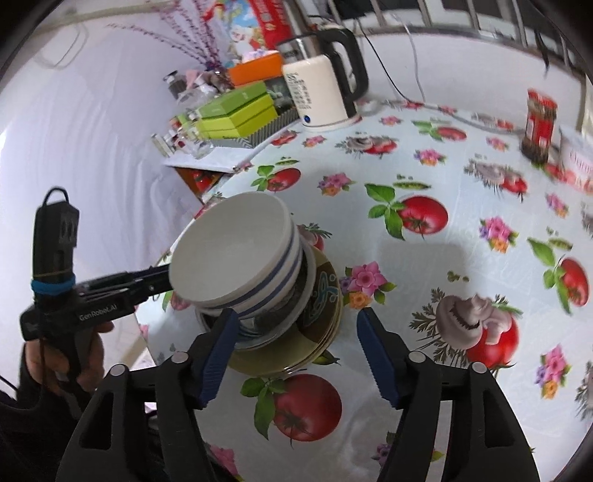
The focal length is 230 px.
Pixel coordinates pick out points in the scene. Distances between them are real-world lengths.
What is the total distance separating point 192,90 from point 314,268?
0.86m

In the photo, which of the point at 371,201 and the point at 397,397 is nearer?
the point at 397,397

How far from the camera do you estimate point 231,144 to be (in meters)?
0.60

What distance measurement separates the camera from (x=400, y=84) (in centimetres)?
50.2

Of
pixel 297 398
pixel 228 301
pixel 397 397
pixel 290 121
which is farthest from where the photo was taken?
pixel 290 121

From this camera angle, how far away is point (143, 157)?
863 millimetres

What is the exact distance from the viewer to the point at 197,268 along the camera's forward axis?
0.544ft

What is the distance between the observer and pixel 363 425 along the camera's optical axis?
0.482 feet

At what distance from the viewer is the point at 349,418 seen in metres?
0.15

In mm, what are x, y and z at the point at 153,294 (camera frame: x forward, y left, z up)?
(170, 125, -37)

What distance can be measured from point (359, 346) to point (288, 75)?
511mm

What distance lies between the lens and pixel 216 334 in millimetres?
92

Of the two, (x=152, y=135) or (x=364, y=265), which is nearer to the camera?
(x=364, y=265)

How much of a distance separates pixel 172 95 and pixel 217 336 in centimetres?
122.9

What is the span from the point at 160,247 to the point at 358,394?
1.25 meters

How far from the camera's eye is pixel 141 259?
104.7 cm

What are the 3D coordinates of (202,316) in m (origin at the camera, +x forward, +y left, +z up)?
(0.200, 0.089, -0.061)

